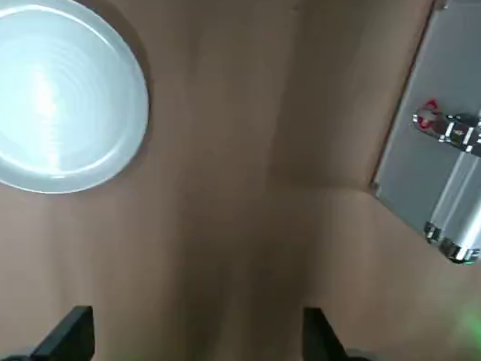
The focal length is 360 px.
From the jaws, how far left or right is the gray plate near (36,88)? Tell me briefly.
Probably 16.4cm left.

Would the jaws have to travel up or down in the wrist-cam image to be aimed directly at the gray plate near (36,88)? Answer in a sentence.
Go up.

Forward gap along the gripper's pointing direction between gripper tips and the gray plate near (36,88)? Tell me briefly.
18.6cm ahead.

